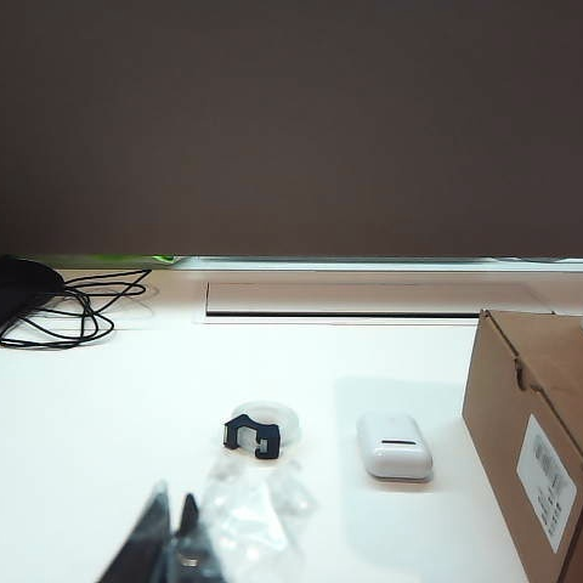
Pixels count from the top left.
which direction does the white case at column 394, row 443 have to move sideways to be centered in the pic?
(A) right
(B) left
Answer: B
Would the gripper fingertips be able to reach the black clip at column 254, row 434 by moving at most 73 centimeters in a straight line?
(A) No
(B) Yes
Answer: B
